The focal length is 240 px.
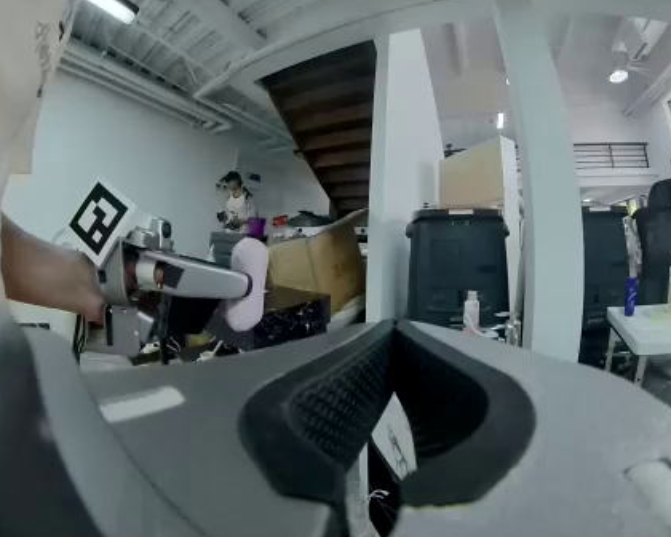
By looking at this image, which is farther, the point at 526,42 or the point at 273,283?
the point at 273,283

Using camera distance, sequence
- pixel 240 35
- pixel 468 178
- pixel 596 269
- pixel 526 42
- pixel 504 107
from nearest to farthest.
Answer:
1. pixel 526 42
2. pixel 596 269
3. pixel 240 35
4. pixel 468 178
5. pixel 504 107

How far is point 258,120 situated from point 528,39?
313.0 centimetres

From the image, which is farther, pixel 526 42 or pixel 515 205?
pixel 515 205

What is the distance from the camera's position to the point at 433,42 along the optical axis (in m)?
3.533

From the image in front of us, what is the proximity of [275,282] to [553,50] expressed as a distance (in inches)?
279.51

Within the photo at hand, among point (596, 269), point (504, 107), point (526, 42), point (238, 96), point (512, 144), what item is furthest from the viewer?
point (504, 107)

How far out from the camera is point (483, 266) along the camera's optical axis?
1.105m

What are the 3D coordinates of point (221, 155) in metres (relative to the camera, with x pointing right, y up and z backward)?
(-1.746, 1.543, -3.270)

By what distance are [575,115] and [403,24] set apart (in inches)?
223.49

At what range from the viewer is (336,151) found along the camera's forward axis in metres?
2.654

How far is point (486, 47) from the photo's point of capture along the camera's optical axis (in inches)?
120.47

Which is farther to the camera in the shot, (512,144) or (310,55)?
(512,144)

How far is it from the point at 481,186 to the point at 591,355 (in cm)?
177.6

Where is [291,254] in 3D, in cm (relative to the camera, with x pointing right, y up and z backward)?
(-24.4, 7.2, -138.3)

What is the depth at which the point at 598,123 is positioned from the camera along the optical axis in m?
2.739

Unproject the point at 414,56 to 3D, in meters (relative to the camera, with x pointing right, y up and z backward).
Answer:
(0.707, 2.111, -1.739)

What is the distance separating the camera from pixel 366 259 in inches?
68.61

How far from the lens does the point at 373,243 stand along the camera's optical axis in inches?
53.66

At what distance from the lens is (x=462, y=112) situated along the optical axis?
183.30 inches

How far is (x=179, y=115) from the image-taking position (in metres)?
2.561

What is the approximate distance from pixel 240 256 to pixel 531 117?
3.798ft

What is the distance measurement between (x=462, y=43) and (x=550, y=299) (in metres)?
5.615
